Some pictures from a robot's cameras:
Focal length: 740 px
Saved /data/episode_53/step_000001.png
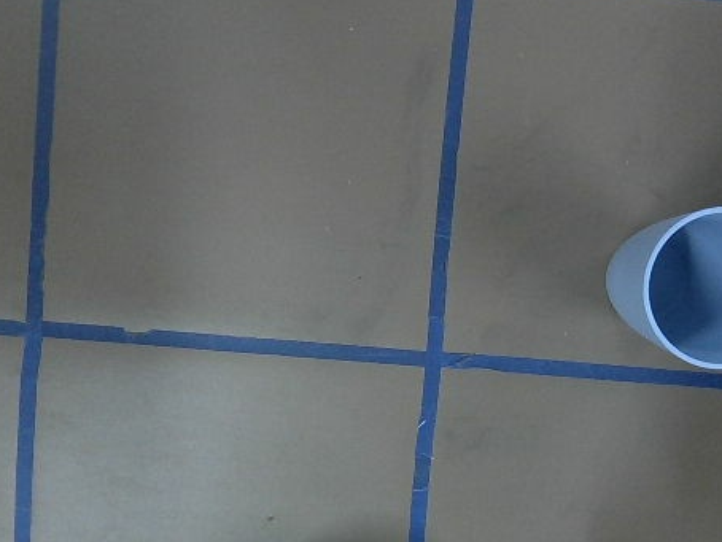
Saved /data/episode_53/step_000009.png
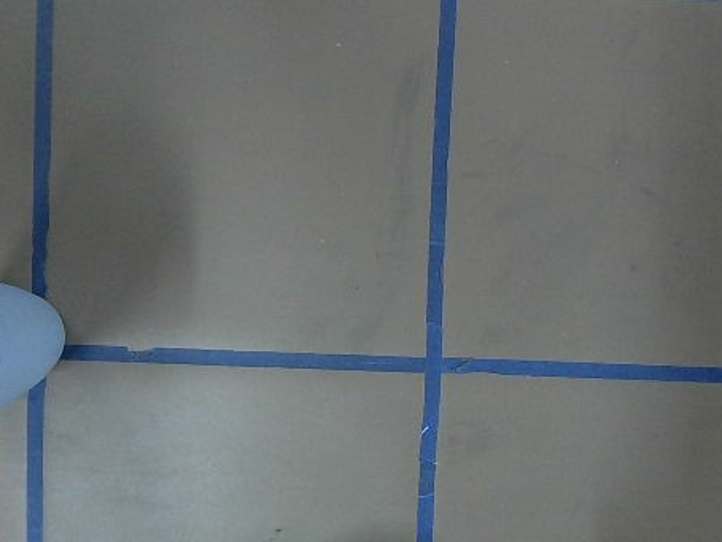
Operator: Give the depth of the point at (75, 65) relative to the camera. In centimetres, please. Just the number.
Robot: 46.2
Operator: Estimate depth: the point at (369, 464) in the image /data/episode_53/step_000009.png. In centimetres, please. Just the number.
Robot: 45.9
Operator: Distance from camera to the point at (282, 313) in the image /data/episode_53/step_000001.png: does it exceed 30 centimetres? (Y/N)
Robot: Y.
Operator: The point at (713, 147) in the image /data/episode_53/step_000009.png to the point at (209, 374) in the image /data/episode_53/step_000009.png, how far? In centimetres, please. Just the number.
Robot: 34.1
